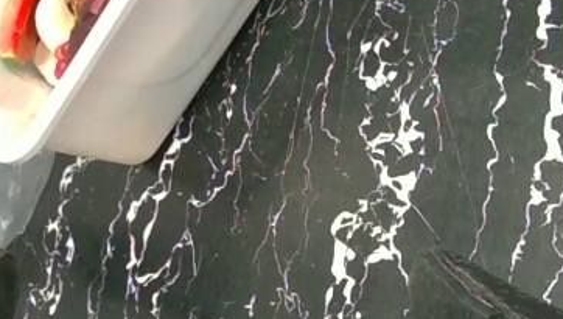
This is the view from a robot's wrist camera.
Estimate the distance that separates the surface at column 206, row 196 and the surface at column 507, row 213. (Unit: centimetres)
24.8 cm
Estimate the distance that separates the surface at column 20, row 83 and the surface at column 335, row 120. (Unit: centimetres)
31.9 cm
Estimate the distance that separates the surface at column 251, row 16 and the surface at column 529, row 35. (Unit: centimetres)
23.5 cm
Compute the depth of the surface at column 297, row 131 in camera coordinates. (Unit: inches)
21.0 in
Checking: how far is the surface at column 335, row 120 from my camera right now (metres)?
0.516 m
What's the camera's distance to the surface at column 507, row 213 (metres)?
0.430 m
